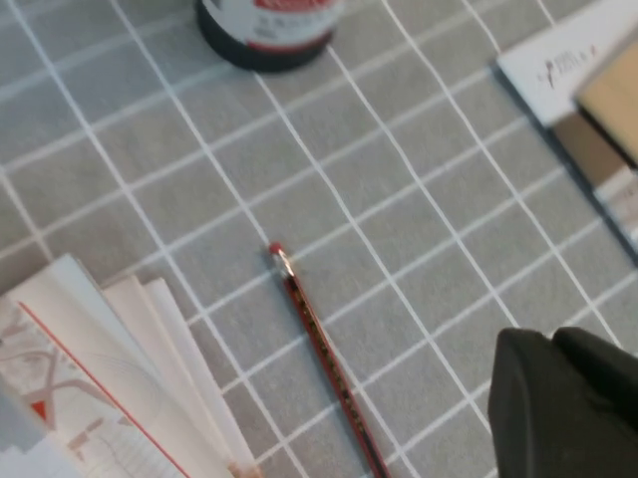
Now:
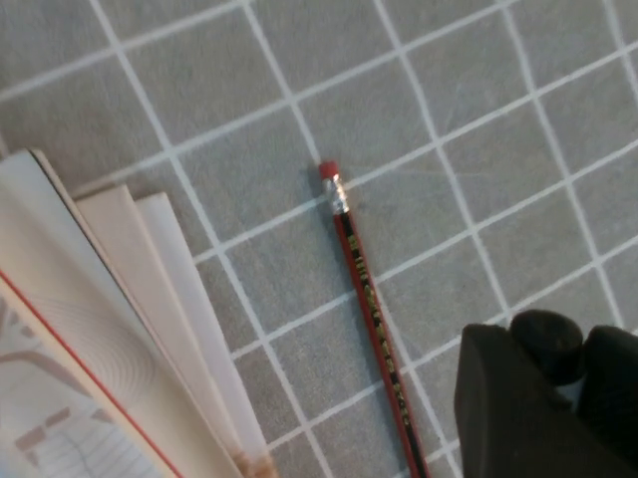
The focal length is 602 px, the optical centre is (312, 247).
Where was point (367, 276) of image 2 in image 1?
[313, 319]
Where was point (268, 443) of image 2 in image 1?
[255, 458]
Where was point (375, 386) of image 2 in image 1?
[334, 405]
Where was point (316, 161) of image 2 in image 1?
[266, 244]
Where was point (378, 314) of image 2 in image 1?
[326, 347]
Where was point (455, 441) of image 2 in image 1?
[407, 444]
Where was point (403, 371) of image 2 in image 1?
[354, 391]
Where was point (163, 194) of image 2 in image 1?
[161, 279]
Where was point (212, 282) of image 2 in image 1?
[201, 337]
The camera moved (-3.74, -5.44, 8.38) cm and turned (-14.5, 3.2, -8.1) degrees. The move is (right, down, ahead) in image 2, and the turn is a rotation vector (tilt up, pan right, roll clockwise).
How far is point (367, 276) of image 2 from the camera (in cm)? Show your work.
Match in image 1: (313, 319)
Lens distortion: small
Corrected for the turn = (313, 319) rotated by (14.5, -3.2, 8.1) degrees = (280, 163)
Disparity in y = 163 - 276 = -113 px
Pixels from centre = 163 - 247 = -84 px
Depth = (focal length * move down - pixels from centre * move ahead) / disparity = (602 * (-5.44) - (-84) * 8.38) / (-113) = (-3274.88 - (-703.92)) / (-113) = -2570.96 / (-113) = 22.8 cm
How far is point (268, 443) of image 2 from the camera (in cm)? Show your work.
Match in image 1: (255, 458)
Lens distortion: small
Corrected for the turn = (255, 458) rotated by (14.5, -3.2, 8.1) degrees = (207, 287)
Disparity in y = 287 - 443 = -156 px
Pixels from centre = 287 - 247 = 40 px
Depth = (focal length * move down - pixels from centre * move ahead) / disparity = (602 * (-5.44) - 40 * 8.38) / (-156) = (-3274.88 - 335.2) / (-156) = -3610.08 / (-156) = 23.1 cm
